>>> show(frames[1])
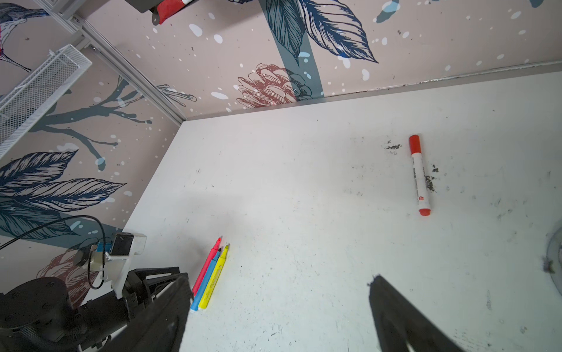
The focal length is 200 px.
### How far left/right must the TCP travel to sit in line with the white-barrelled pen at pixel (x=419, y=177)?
right 24.3 cm

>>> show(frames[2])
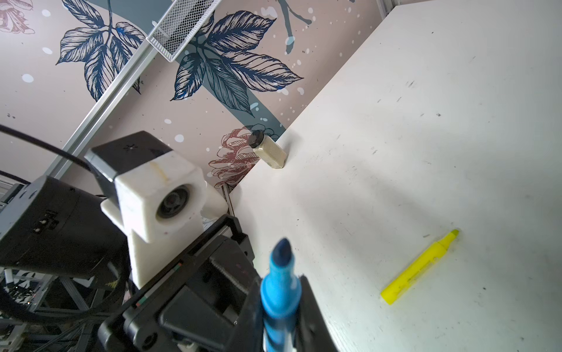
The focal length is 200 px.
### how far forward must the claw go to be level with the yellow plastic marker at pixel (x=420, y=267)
about 10.2 cm

